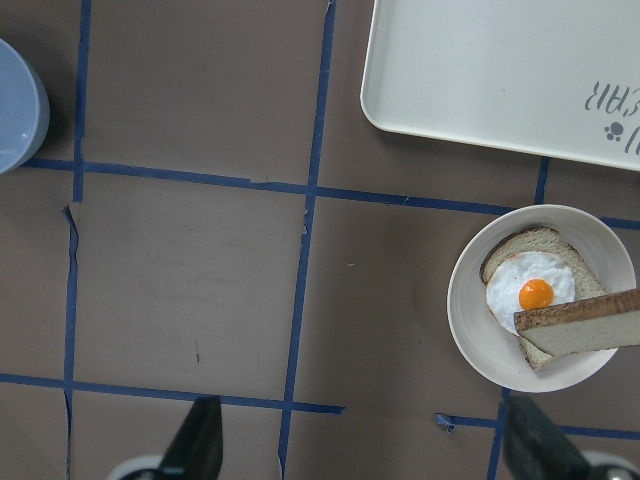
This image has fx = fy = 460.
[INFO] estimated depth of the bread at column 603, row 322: 36.3 cm
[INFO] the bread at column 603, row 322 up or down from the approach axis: Down
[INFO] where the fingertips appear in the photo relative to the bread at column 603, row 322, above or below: Below
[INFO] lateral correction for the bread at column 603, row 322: Right
